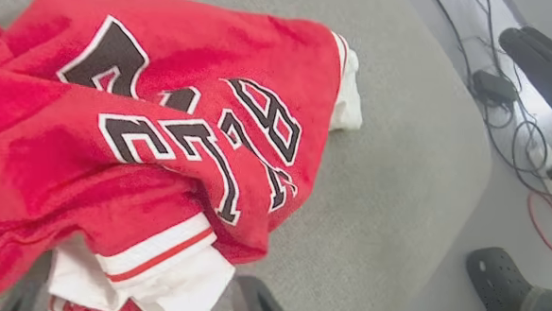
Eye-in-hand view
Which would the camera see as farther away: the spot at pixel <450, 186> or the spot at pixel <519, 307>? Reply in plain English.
I'd go with the spot at pixel <519, 307>.

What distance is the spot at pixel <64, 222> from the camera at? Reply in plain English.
It's about 17.9 cm away.

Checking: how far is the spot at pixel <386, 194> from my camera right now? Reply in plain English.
40.2 cm or so.

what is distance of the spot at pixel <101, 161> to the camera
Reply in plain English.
The camera is 18.7 cm from the spot at pixel <101, 161>.

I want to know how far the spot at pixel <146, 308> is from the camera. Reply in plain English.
About 19.8 cm.

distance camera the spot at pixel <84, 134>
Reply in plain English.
Somewhere near 17.7 cm.

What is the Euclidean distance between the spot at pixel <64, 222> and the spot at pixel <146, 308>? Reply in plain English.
About 5.5 cm.

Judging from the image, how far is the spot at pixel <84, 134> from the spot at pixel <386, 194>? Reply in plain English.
27.9 cm

